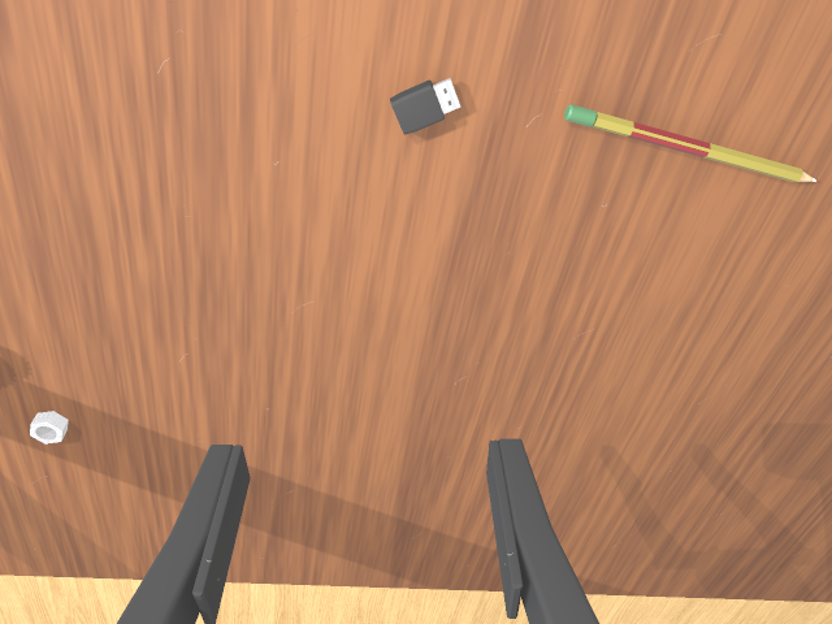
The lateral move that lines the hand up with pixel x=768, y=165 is 0.199 metres right.
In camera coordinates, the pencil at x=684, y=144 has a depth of 0.315 metres.
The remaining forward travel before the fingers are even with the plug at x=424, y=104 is 0.214 metres.
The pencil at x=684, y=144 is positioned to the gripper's right.
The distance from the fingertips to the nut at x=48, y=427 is 0.368 metres.
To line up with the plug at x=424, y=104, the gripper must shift right.
